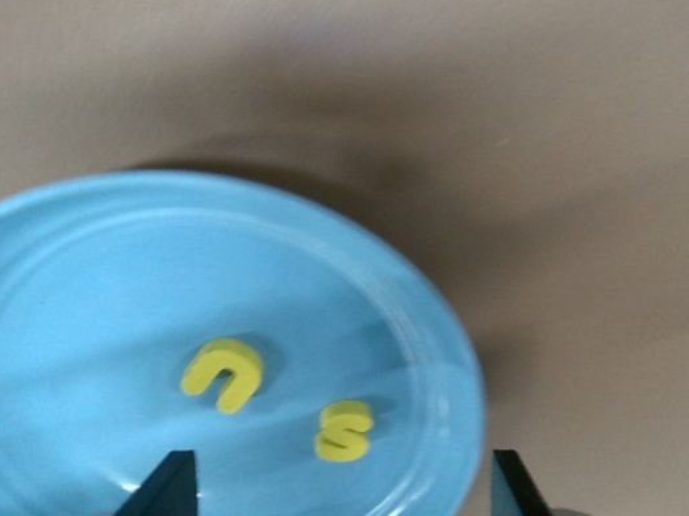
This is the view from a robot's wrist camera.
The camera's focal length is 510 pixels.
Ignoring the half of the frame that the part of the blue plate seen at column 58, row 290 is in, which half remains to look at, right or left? right
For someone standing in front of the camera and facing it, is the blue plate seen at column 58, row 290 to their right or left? right
